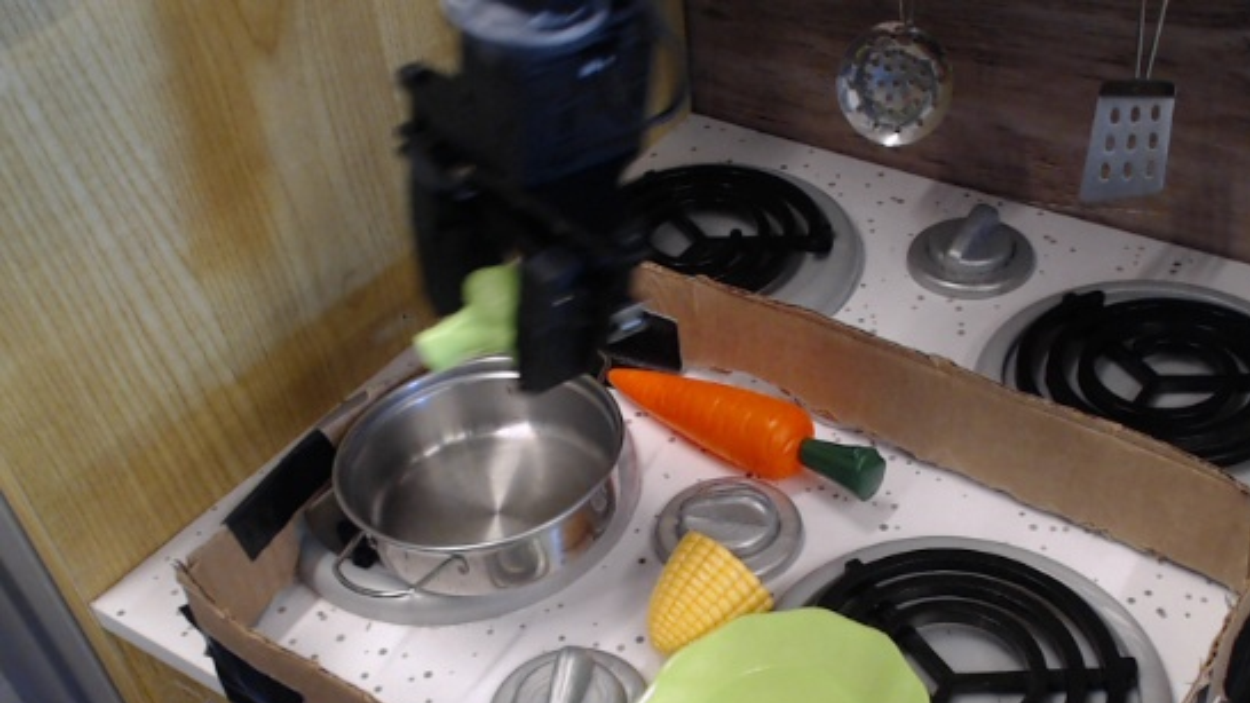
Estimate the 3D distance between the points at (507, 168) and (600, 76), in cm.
3.4
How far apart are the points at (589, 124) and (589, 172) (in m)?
0.015
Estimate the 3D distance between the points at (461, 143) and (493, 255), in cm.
5.7
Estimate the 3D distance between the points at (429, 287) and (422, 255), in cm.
1.1
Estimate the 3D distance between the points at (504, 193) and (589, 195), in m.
0.023
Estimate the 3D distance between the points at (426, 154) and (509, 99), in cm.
5.6
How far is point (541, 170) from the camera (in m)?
0.371
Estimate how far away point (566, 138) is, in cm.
37.0
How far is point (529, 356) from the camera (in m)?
0.400
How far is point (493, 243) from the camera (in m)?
0.431
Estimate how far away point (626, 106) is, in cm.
37.8
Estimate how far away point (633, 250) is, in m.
0.365
